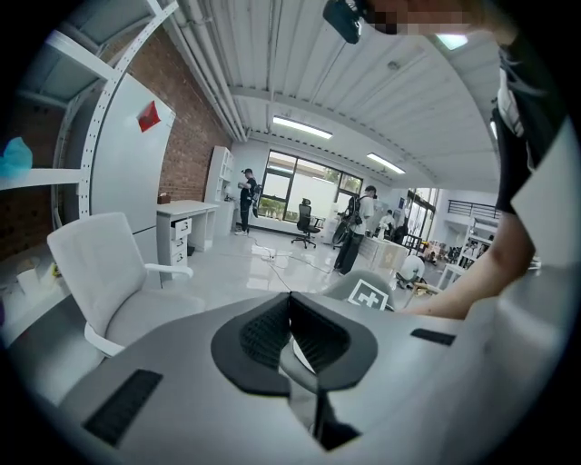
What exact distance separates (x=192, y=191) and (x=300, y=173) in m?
3.339

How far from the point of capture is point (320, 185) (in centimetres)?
460.9

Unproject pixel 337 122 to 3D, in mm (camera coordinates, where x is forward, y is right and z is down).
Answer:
(2126, 909, -2029)

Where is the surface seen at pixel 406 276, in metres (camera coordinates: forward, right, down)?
(2.164, 2.331, 0.943)

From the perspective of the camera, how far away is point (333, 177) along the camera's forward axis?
4615 millimetres

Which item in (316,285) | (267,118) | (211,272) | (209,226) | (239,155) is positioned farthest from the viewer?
(239,155)

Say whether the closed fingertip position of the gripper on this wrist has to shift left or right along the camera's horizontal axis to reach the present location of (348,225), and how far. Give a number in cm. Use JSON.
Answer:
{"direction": "right", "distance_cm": 100.2}

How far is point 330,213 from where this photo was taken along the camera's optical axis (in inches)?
180.65

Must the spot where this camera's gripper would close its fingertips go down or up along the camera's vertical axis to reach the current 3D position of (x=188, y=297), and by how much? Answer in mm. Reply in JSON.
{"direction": "down", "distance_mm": 349}

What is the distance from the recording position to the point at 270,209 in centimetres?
457.4

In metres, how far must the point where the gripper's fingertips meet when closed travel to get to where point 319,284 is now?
2.035

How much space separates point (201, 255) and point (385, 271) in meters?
3.107

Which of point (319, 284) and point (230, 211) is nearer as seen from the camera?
point (319, 284)

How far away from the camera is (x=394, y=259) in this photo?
6.841 ft

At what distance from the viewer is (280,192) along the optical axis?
4.474m

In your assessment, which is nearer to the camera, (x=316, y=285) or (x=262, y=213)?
(x=316, y=285)

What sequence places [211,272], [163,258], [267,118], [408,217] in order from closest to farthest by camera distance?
[163,258]
[211,272]
[267,118]
[408,217]

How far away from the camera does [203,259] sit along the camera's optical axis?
1806 mm

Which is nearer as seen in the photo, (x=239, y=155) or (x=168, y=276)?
(x=168, y=276)

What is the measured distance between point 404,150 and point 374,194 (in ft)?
6.276

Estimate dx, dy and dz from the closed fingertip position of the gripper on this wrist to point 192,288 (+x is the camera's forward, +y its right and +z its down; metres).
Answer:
(1.089, -1.015, 0.566)

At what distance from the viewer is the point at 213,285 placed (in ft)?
4.434

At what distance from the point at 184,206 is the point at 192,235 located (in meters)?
0.607

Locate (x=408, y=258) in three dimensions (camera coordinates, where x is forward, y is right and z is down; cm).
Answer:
(221.9, 241.5, 58.8)

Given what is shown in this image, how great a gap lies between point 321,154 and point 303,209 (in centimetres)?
200.3

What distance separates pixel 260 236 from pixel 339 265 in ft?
7.040

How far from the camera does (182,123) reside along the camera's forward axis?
1.306m
